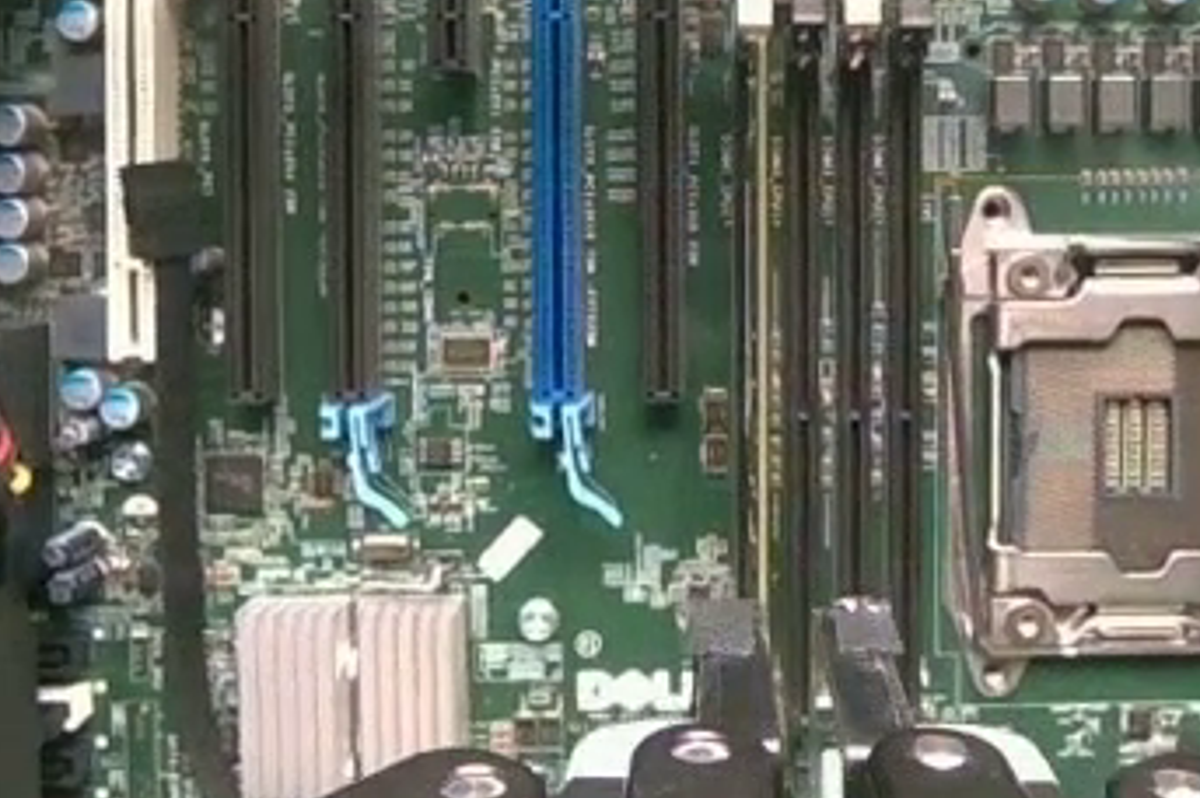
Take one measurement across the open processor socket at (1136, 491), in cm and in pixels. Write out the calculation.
Physical size ≈ 8.3 cm
Edges: (1133, 241), (1138, 657)
Size in the image = √((1138 - 1133)² + (657 - 241)²) = 416 px
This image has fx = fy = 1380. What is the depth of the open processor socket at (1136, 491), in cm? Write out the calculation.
Depth = focal length × physical size / size in the image = 1380 × 8.3 / 416 = 27.5 cm
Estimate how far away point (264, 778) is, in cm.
27.0
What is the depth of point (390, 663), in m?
0.271
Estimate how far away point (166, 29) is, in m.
0.268
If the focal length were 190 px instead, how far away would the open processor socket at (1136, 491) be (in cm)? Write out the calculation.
Depth = focal length × physical size / size in the image = 190 × 8.3 / 416 = 3.8 cm
